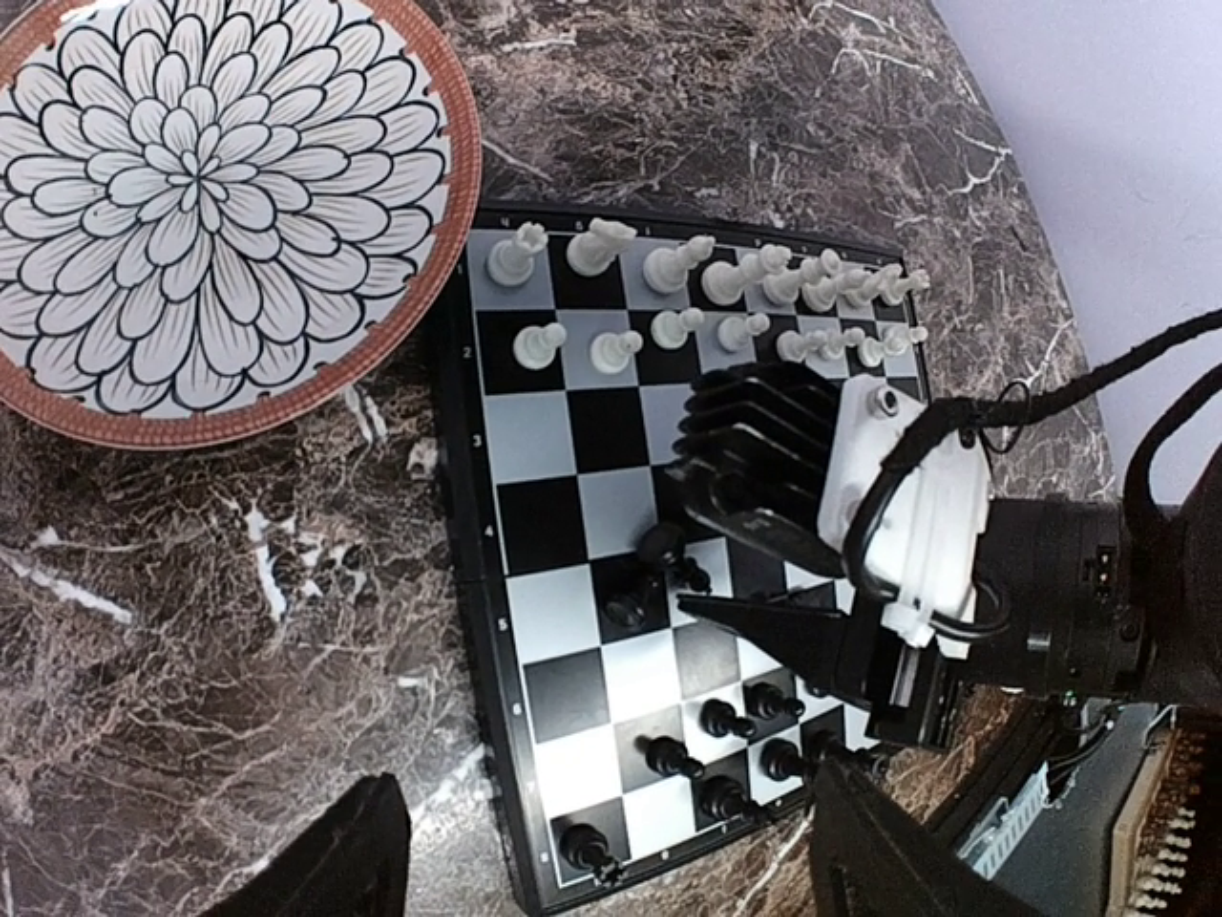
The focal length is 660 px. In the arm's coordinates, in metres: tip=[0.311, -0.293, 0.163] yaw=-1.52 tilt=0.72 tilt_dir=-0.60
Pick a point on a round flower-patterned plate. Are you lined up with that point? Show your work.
Round flower-patterned plate: at (210, 190)
Spot straight below the gripper: (413, 663)
Gap right in the picture ≈ -0.086 m
Gap up in the picture ≈ 0.167 m
Picture right, in the arm's axes = (cos(yaw), sin(yaw)) = (cos(-1.52), sin(-1.52)) = (0.051, -0.999)
Picture up, in the arm's axes = (-sin(yaw), cos(yaw)) = (0.999, 0.051)
Move = gap right × picture right + gap up × picture up = -0.086 × (0.051, -0.999) + 0.167 × (0.999, 0.051) = (0.162, 0.094) m
New position = tip + move = (0.311, -0.293) + (0.162, 0.094) = (0.473, -0.199) m
Length of the move = √(0.162² + 0.094²) = 0.187 m
Lined up (within 0.02 m)? 0.187 ≥ 0.02, so no
